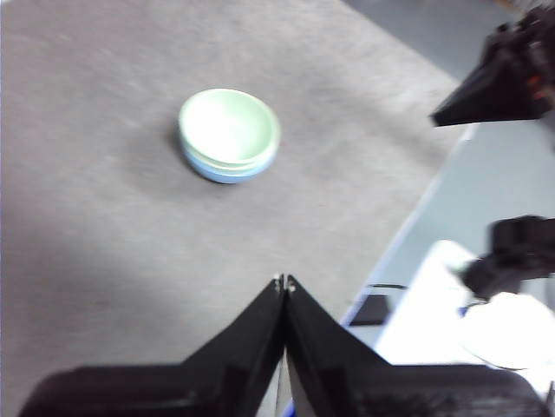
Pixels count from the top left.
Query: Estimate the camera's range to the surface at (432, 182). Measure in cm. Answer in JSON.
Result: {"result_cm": 73.5}
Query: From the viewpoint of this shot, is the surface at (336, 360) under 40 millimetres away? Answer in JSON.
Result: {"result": false}
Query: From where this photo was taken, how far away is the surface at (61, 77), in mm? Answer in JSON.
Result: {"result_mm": 649}
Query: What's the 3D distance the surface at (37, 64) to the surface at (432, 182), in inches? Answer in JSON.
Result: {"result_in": 28.0}
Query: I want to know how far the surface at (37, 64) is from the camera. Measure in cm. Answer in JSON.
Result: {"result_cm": 65.0}
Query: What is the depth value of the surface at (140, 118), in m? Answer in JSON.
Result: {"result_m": 0.646}
